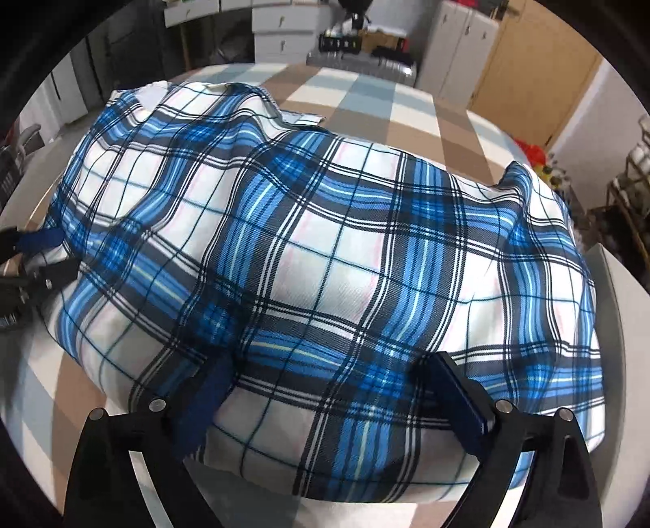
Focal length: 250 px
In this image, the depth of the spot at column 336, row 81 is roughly 30.3 cm.
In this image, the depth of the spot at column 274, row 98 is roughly 25.9 cm.
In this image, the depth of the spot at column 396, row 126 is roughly 24.9 cm.
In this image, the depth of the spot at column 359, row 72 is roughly 72.2 cm.
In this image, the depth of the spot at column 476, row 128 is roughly 29.0 cm.
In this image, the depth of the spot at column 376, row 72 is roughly 71.1 cm.
